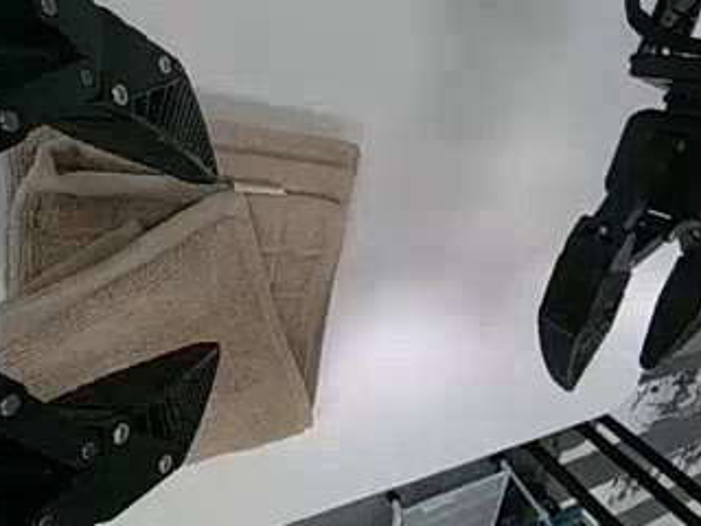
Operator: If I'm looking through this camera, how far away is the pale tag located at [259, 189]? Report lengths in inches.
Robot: It's roughly 10.8 in from the lens.
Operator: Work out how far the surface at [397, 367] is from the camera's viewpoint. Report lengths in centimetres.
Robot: The surface at [397, 367] sits about 40.4 cm away.
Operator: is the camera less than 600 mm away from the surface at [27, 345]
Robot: Yes
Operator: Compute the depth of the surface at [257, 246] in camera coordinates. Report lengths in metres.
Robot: Estimated at 0.288 m.
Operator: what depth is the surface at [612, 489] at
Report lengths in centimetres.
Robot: That's 267.4 cm.
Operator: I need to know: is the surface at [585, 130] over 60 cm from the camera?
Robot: No
